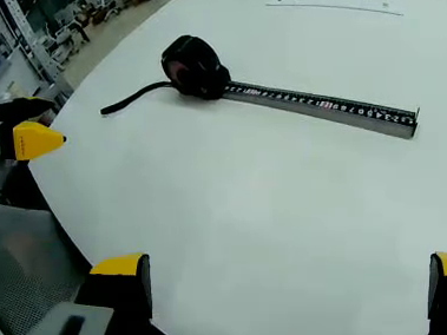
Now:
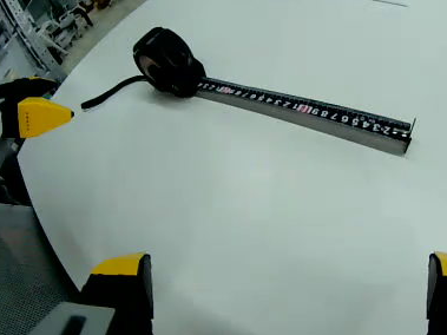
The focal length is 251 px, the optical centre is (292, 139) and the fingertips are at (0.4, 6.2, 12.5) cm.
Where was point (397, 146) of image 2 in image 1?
[405, 132]
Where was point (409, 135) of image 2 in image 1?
[415, 121]
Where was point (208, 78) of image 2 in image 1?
[233, 82]
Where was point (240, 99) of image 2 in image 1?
[266, 99]
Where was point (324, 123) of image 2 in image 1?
[344, 116]
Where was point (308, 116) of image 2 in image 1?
[329, 111]
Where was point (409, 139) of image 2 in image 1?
[415, 125]
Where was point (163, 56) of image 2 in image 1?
[194, 60]
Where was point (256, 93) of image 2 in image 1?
[281, 94]
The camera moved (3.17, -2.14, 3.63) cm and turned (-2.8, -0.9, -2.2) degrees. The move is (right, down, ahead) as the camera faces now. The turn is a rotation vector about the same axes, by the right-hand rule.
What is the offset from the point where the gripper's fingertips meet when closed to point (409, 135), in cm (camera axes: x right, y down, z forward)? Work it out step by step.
Same point in image 1: (415, 121)
Lens distortion: noticeable, but triangulation still works here
Without the rotation = (415, 121) rotated by (2.8, 0.9, 2.2) degrees = (421, 113)
Parallax in y = 113 − 135 = -22 px
Pixels from centre = 113 − 139 = -26 px
Depth = (focal length × move down − pixels from centre × move ahead) / parallax = (251 × (-2.14) − (-26) × 3.63) / (-22) = (-537.14 − (-94.38)) / (-22) = -442.76 / (-22) = 20.1 cm
Right of the camera ≈ 10.2 cm
Down from the camera ≈ -0.4 cm
Offset = (right, down, depth) − fingertips = (10.2, -0.4, 20.1) − (0.4, 6.2, 12.5) = (9.8, -6.6, 7.6) cm
Between the fingers? no
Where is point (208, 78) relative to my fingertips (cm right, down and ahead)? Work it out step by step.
Same point in image 1: (233, 82)
Lens distortion: too large to triangulate
Depth by eye ≈ 29.1 cm
Right of the camera ≈ -10.5 cm
Down from the camera ≈ -7.6 cm
Offset = (right, down, depth) − fingertips = (-10.5, -7.6, 29.1) − (0.4, 6.2, 12.5) = (-10.9, -13.8, 16.6) cm
Between the fingers? no
